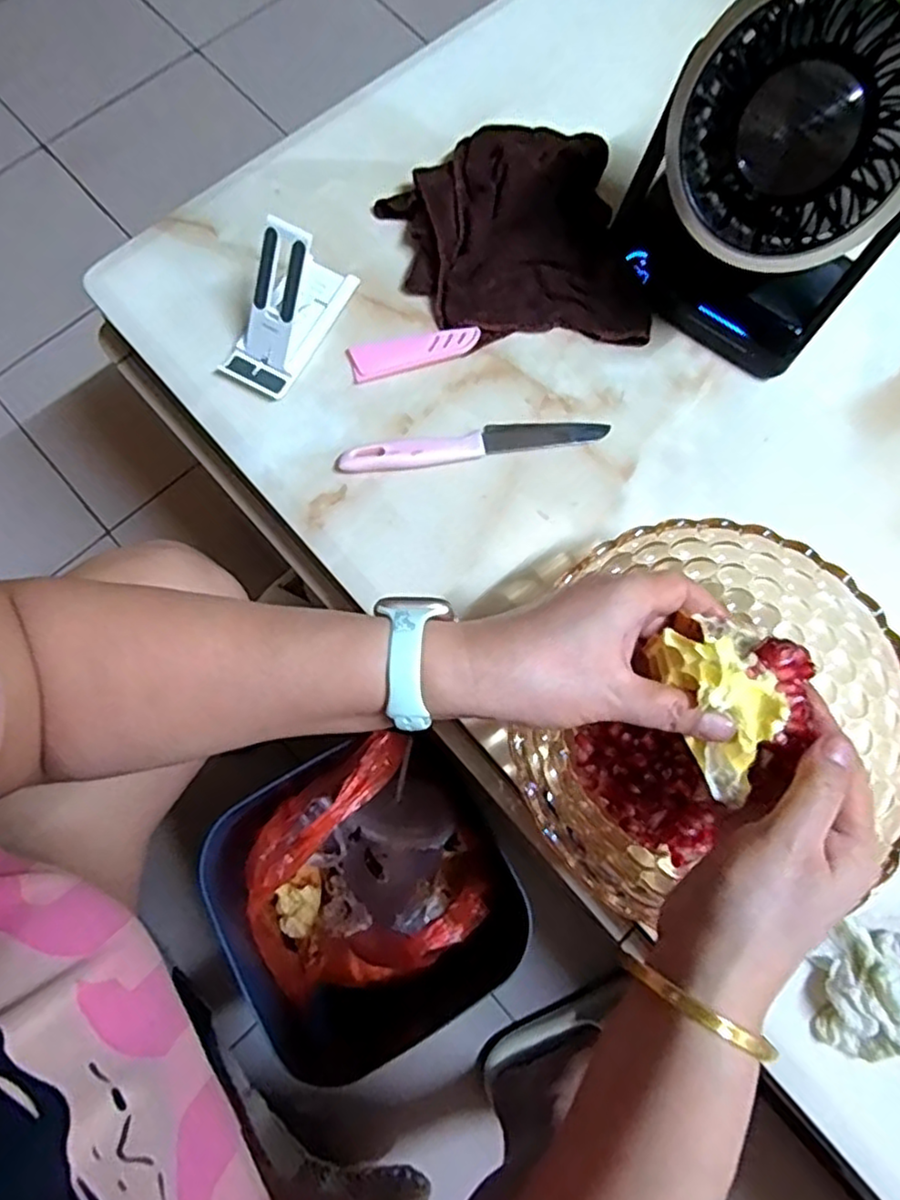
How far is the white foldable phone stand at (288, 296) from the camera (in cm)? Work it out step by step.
Edge pixels: (307, 233), (233, 380)
Physical span parallel to the image plane ≈ 11.6 cm
Span in the image = sqrt((307 - 233)^2 + (380 - 233)^2) = 165 px
Focal length ≈ 690 px
Distance from the camera = focal length * physical span / span in the image = 690 * 11.6 / 165 = 48.5 cm
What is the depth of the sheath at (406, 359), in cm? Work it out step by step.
Edge pixels: (349, 364), (481, 337)
Physical span parallel to the image plane ≈ 10.0 cm
Span in the image = sqrt((481 - 349)^2 + (364 - 337)^2) = 135 px
Distance from the camera = focal length * physical span / span in the image = 690 * 10.0 / 135 = 51.1 cm
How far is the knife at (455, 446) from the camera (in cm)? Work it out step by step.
Edge pixels: (334, 467), (609, 425)
Physical span parallel to the image plane ≈ 19.9 cm
Span in the image = sqrt((609 - 334)^2 + (467 - 425)^2) = 278 px
Distance from the camera = focal length * physical span / span in the image = 690 * 19.9 / 278 = 49.4 cm
